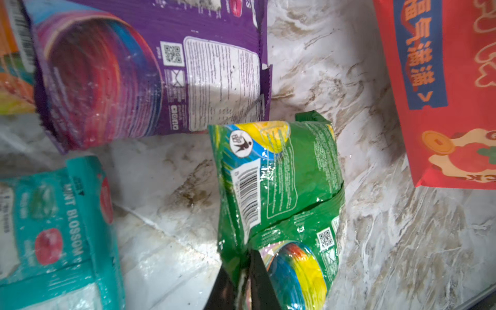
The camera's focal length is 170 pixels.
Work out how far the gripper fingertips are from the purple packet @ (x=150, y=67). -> about 11.2 centimetres
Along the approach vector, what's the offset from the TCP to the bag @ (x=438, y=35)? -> about 10.1 centimetres
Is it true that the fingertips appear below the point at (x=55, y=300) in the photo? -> no
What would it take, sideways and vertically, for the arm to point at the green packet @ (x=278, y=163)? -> right by 1.7 centimetres, up by 4.7 centimetres
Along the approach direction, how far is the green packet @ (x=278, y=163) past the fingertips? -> about 1.7 centimetres
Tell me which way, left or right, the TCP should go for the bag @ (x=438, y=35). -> right
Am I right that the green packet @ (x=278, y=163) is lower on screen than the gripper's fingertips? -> no
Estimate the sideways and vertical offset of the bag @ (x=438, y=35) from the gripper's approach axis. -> right by 15.1 centimetres, up by 10.9 centimetres
